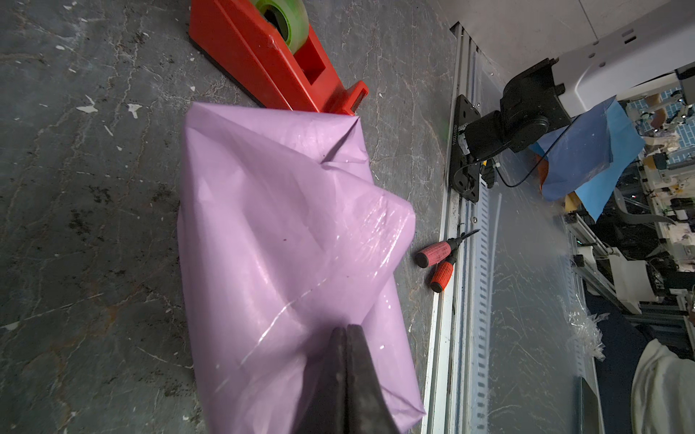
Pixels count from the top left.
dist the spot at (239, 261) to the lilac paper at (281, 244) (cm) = 1.5
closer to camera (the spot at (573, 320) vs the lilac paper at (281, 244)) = lilac paper at (281, 244)
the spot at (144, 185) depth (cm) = 17.5
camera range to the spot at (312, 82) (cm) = 21.5
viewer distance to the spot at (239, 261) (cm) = 8.2
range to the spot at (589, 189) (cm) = 66.4
